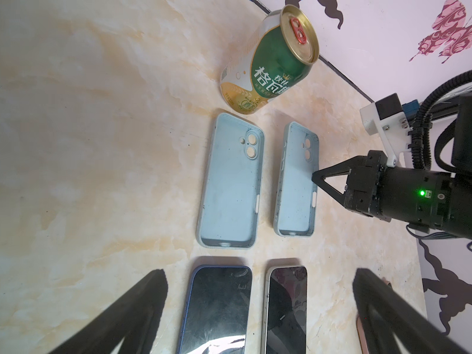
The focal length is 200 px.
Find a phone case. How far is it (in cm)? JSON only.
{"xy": [227, 223], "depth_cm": 23.1}
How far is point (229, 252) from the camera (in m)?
0.23
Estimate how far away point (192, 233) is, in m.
0.21
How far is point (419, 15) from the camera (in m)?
0.41
